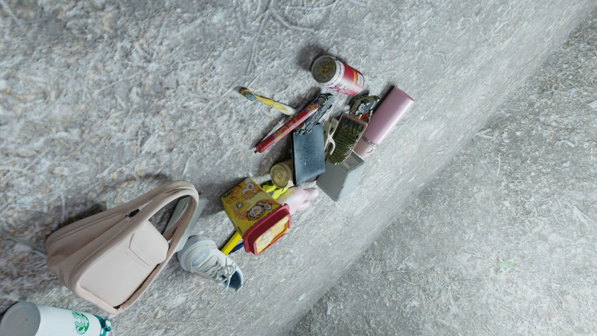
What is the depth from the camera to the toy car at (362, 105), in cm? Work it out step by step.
Edges: (352, 100), (379, 100)
True span across the view ≈ 6.3 cm
Span in the image = 379 - 352 = 27 px
Focal length ≈ 430 px
Depth = focal length · true span / span in the image = 430 · 6.3 / 27 = 100.3 cm
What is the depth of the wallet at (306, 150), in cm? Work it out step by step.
Edges: (295, 131), (297, 185)
True span across the view ≈ 11.8 cm
Span in the image = √((297 - 295)² + (185 - 131)²) = 54 px
Depth = focal length · true span / span in the image = 430 · 11.8 / 54 = 94.0 cm
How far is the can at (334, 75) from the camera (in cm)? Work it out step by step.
Edges: (312, 65), (364, 84)
True span across the view ≈ 10.3 cm
Span in the image = √((364 - 312)² + (84 - 65)²) = 55 px
Depth = focal length · true span / span in the image = 430 · 10.3 / 55 = 80.5 cm
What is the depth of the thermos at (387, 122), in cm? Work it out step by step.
Edges: (405, 92), (357, 154)
True span across the view ≈ 20.5 cm
Span in the image = √((405 - 357)² + (154 - 92)²) = 78 px
Depth = focal length · true span / span in the image = 430 · 20.5 / 78 = 113.0 cm
